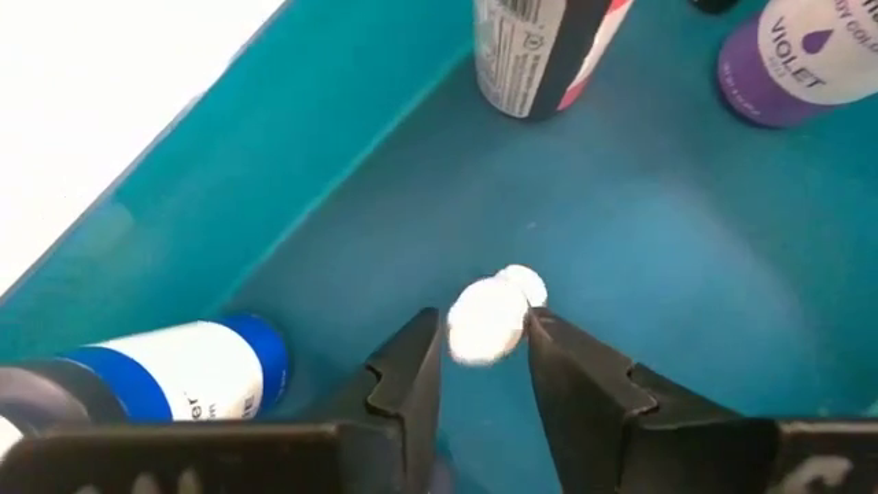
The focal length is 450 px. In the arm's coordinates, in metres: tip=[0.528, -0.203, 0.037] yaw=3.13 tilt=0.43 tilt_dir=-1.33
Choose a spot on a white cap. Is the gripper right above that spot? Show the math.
White cap: pixel (489, 309)
Spot straight below the gripper: (488, 325)
Offset right in the picture: about 0.000 m
Offset up in the picture: about 0.004 m
Picture right, in the arm's axes = (cos(yaw), sin(yaw)) = (cos(3.13), sin(3.13)) = (-1.000, 0.012)
Picture up, in the arm's axes = (-sin(yaw), cos(yaw)) = (-0.012, -1.000)
Move = offset right * picture right + offset up * picture up = 0.000 * (-1.000, 0.012) + 0.004 * (-0.012, -1.000) = (0.000, -0.004) m
Goal = tip + move = (0.528, -0.203) + (0.000, -0.004) = (0.528, -0.207) m
Length of the move = sqrt(0.000^2 + (-0.004)^2) = 0.004 m
Lined up (within 0.02 m)? 0.004 < 0.02, so yes
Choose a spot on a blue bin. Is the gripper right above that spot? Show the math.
Blue bin: pixel (687, 218)
Spot straight below the gripper: (488, 325)
Offset right in the picture: about 0.062 m
Offset up in the picture: about 0.030 m
Picture right, in the arm's axes = (cos(yaw), sin(yaw)) = (cos(3.13), sin(3.13)) = (-1.000, 0.012)
Picture up, in the arm's axes = (-sin(yaw), cos(yaw)) = (-0.012, -1.000)
Move = offset right * picture right + offset up * picture up = 0.062 * (-1.000, 0.012) + 0.030 * (-0.012, -1.000) = (-0.062, -0.029) m
Goal = tip + move = (0.528, -0.203) + (-0.062, -0.029) = (0.466, -0.232) m
Length of the move = sqrt((-0.062)^2 + (-0.029)^2) = 0.068 m
Lined up (within 0.02 m)? 0.068 >= 0.02, so no
